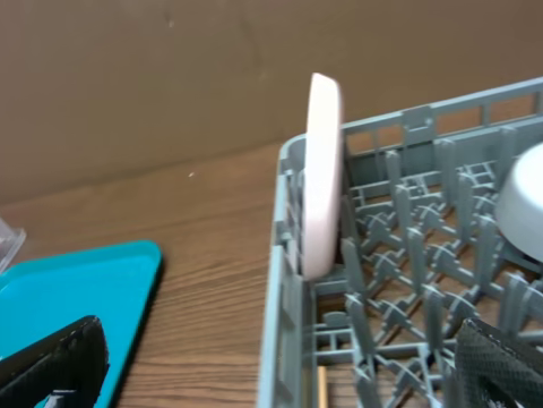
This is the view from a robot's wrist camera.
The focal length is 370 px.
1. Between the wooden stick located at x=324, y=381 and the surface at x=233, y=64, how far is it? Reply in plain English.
The segment joining the surface at x=233, y=64 and the wooden stick located at x=324, y=381 has a length of 44.0 centimetres.
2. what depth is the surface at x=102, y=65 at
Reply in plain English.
The surface at x=102, y=65 appears at a camera distance of 56.4 centimetres.
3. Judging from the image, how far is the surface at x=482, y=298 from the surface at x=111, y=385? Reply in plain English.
Straight-line distance, the surface at x=482, y=298 to the surface at x=111, y=385: 36.1 centimetres.
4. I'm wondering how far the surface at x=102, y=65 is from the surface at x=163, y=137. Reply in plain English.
Measured in 3D, the distance from the surface at x=163, y=137 to the surface at x=102, y=65 is 14.5 centimetres.
